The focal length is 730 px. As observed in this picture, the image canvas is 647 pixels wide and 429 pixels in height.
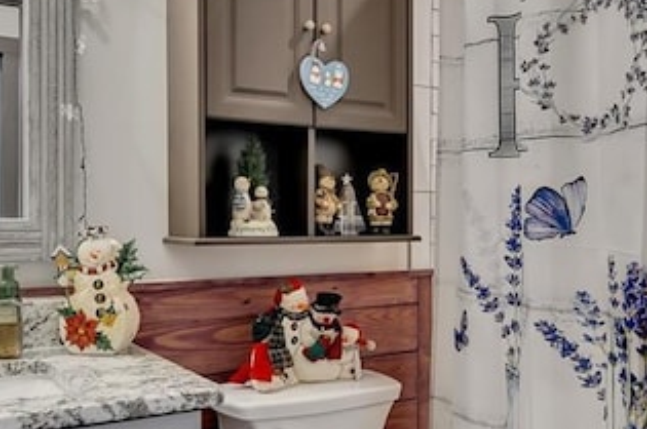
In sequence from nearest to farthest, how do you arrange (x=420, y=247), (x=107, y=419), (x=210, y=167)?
1. (x=107, y=419)
2. (x=210, y=167)
3. (x=420, y=247)

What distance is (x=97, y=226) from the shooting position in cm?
165

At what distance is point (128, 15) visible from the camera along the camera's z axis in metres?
1.69

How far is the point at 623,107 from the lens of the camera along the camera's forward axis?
1.28 m

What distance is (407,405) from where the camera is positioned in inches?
81.2

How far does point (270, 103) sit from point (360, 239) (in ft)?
1.33

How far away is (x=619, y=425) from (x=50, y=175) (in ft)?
4.08

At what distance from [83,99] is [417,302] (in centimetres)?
104

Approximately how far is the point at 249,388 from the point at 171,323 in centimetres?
24

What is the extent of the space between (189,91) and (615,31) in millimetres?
889

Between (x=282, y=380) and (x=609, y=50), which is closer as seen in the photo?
(x=609, y=50)

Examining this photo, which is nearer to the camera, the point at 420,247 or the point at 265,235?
the point at 265,235

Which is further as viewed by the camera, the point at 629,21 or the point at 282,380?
the point at 282,380

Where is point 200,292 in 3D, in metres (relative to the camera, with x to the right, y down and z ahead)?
(-0.29, 0.19, 1.77)

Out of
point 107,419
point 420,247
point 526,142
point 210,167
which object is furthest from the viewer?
point 420,247

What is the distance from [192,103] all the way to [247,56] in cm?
17

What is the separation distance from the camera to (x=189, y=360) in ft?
5.74

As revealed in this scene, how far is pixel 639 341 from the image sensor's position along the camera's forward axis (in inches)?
49.7

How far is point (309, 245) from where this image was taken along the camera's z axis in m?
1.93

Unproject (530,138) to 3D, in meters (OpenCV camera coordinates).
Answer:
(0.43, -0.16, 1.51)

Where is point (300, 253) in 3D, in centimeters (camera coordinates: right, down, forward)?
(-6, 10, 192)

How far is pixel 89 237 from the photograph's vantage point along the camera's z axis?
1.59 metres

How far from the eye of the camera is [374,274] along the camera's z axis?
2.01 m
